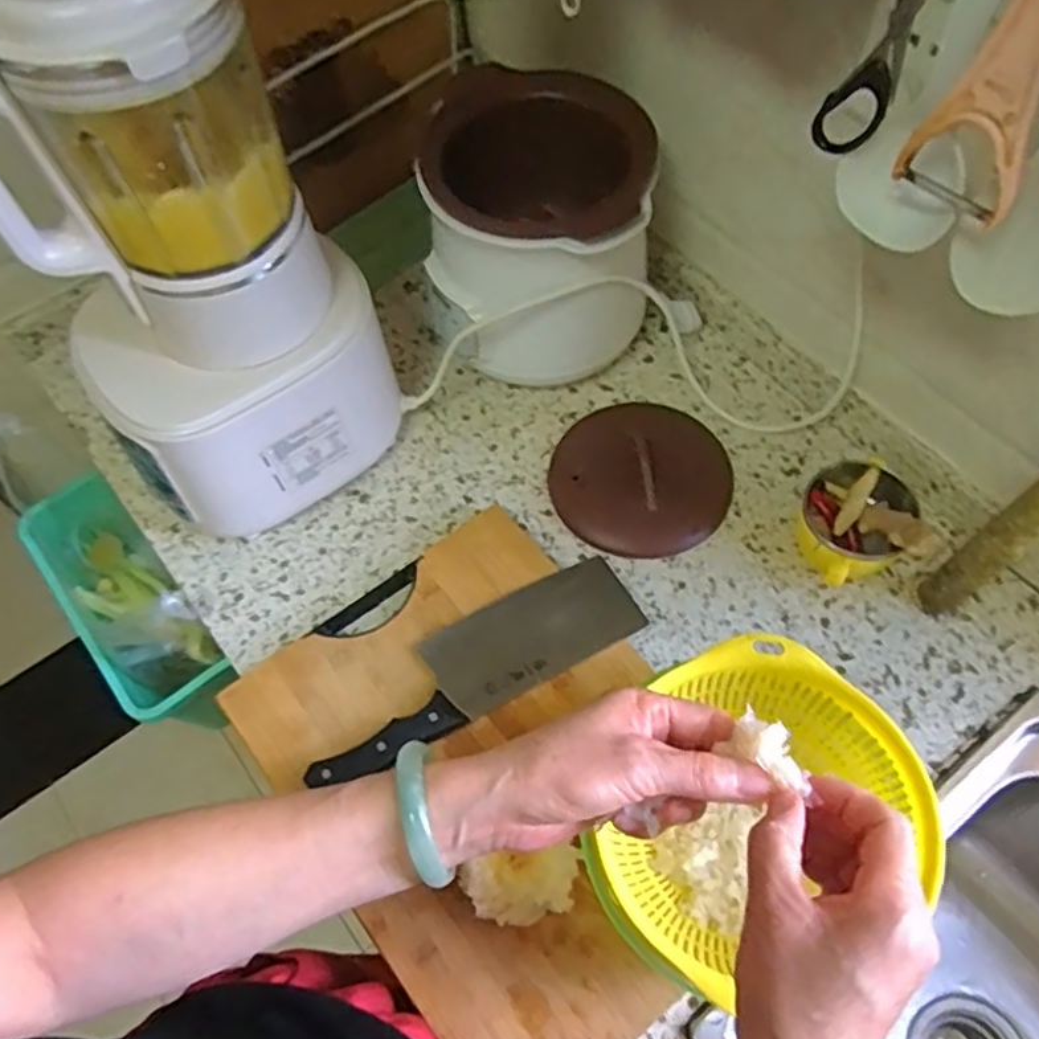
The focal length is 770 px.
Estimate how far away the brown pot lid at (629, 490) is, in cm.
72.0
